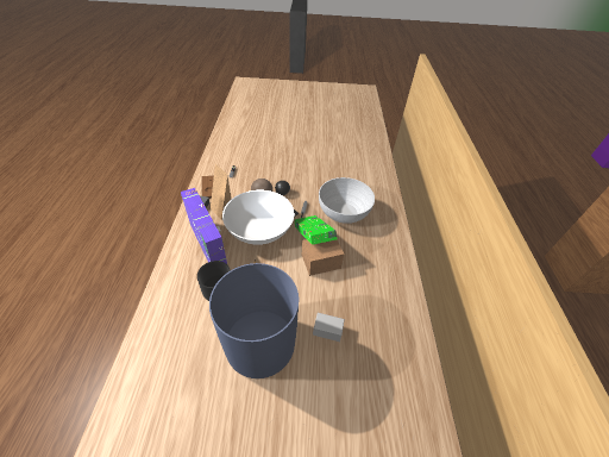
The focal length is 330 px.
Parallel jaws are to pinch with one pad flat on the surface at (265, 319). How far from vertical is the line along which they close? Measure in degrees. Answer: 0
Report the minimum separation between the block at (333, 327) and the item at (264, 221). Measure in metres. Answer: 0.186
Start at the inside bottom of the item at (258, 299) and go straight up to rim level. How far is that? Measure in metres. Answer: 0.149
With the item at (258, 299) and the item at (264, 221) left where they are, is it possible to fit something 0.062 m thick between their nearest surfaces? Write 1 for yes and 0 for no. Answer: 1
